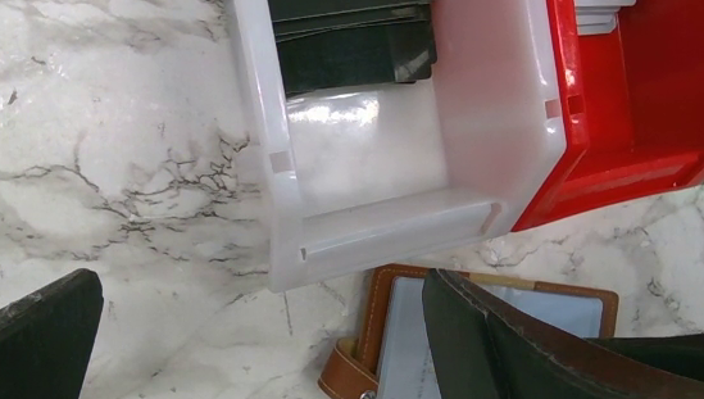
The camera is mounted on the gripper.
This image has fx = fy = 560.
What's the range from the camera to point (687, 338), in centimetres? Number only. 23.4
How far is point (12, 280) beyond point (455, 391) as seen from the camera, in centimetres? Number only. 10.4
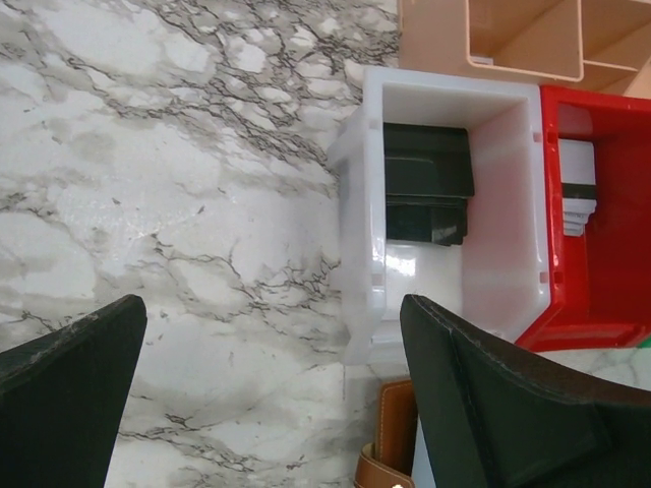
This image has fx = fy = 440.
What's the range from the camera to point (225, 175), in centimetres? Number only. 30.6
